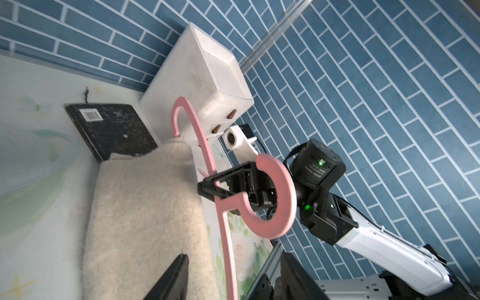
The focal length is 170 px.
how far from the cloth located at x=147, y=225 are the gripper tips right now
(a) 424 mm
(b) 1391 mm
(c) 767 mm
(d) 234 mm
d
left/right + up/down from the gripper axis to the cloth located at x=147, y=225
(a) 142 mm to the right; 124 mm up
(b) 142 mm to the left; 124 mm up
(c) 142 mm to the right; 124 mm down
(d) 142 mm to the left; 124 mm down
d
